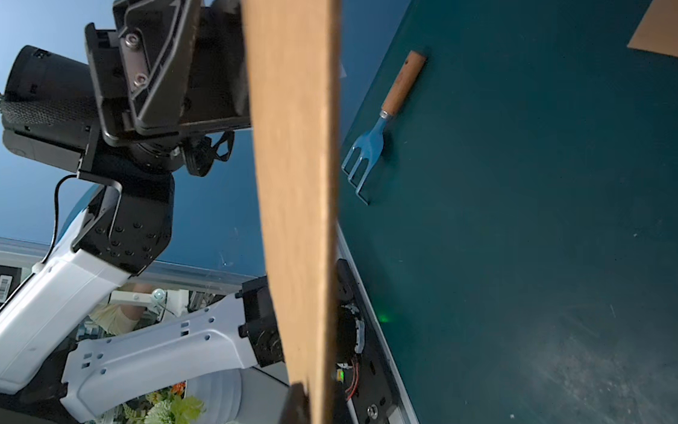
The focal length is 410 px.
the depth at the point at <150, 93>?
The point at <150, 93> sits about 18.9 cm away.

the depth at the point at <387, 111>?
The point at <387, 111> sits about 54.0 cm away.

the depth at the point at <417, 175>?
The point at <417, 175> sits about 49.0 cm away.

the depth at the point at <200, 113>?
The point at <200, 113> sits about 21.1 cm away.

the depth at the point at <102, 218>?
The point at <102, 218> sits about 30.3 cm away.

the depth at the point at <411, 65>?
The point at <411, 65> sits about 51.4 cm away.

